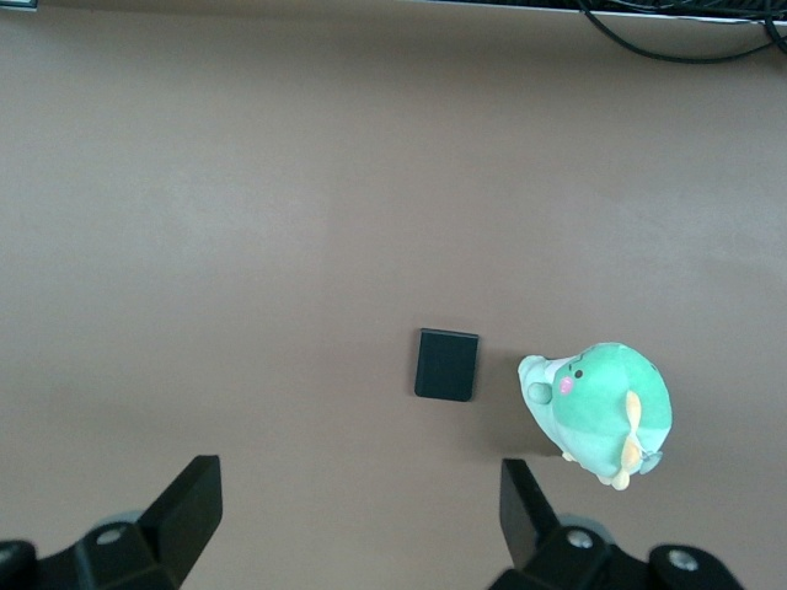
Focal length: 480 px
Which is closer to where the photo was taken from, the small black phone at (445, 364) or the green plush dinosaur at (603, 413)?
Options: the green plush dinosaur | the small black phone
the green plush dinosaur
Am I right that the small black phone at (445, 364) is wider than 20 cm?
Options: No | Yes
No
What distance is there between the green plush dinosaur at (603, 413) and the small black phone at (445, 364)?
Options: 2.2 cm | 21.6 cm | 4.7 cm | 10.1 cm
21.6 cm
